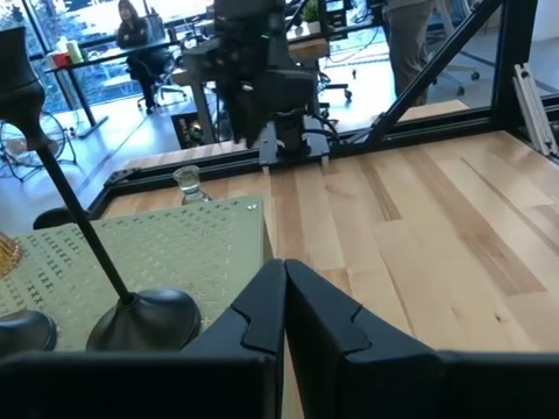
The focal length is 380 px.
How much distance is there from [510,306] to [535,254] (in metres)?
0.089

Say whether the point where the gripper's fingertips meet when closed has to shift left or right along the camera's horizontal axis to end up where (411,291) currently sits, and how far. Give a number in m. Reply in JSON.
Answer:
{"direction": "right", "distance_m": 0.137}

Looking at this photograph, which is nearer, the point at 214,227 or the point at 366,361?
the point at 366,361

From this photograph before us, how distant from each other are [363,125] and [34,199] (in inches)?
119.29

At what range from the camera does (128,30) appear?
3640 millimetres

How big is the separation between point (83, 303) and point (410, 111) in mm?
731

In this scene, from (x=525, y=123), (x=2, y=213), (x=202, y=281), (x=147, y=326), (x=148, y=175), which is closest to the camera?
(x=147, y=326)

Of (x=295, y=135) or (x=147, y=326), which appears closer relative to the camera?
(x=147, y=326)

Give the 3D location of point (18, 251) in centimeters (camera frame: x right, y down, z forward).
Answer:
(-24.1, 3.9, 32.7)

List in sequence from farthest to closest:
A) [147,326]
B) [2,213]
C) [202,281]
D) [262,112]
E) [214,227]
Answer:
[2,213] > [262,112] > [214,227] > [202,281] > [147,326]

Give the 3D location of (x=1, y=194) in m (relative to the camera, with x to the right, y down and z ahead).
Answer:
(-2.430, -0.128, 3.096)

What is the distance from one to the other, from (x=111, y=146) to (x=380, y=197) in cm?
349.7

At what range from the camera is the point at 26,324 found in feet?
0.753

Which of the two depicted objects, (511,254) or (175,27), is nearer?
(511,254)

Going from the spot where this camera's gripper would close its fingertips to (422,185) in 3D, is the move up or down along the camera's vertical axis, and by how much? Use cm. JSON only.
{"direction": "up", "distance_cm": 5.6}

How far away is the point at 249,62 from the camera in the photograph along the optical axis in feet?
1.348

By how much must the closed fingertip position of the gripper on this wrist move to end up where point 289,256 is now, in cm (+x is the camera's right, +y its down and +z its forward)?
(1.0, 4.1, 38.3)

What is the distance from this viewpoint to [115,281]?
20.0 cm

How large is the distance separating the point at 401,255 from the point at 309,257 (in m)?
0.110

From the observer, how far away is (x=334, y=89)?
357.1 cm

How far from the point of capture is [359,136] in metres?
0.718

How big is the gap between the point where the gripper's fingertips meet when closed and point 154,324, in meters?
0.127

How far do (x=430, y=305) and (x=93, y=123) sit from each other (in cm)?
455.6

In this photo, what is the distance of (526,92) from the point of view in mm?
627

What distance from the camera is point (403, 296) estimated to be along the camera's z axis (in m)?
0.405

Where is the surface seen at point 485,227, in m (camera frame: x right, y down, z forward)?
(0.249, 0.022, 0.478)

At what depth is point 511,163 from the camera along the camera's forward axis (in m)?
0.594
